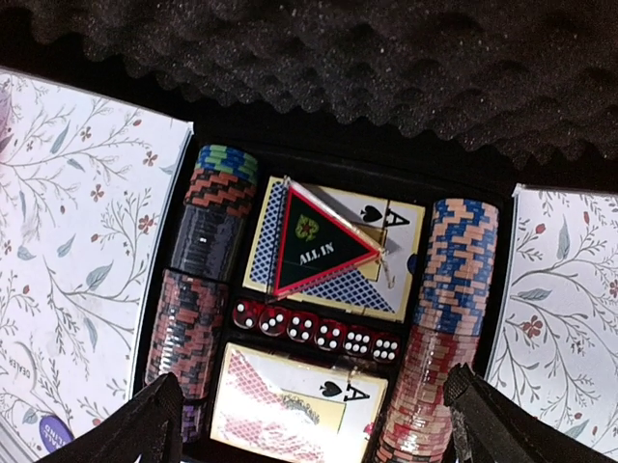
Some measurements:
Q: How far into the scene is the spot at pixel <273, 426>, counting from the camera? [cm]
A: 16.1 centimetres from the camera.
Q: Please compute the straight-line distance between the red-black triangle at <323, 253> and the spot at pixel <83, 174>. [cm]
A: About 21.3 centimetres, straight-line.
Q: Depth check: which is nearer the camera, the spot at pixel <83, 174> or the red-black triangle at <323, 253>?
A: The red-black triangle at <323, 253> is closer to the camera.
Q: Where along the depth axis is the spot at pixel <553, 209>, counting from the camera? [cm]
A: Estimated at 19.5 centimetres.
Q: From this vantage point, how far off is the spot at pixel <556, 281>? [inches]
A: 7.3 inches, roughly.
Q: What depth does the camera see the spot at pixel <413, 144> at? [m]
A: 0.167 metres.
